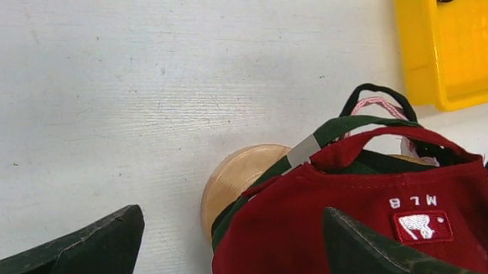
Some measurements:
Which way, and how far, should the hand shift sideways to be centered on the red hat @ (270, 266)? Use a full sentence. The side offset from the fingertips to the red hat @ (270, 266) works out to 2.0 cm to the right.
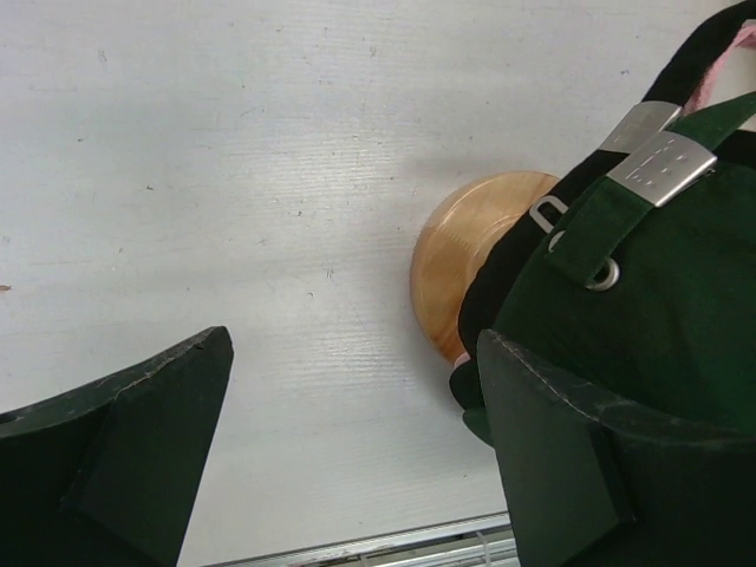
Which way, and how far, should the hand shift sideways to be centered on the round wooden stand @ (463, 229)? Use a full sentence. The side offset from the fingertips to the round wooden stand @ (463, 229) works out to 6.8 cm to the right.
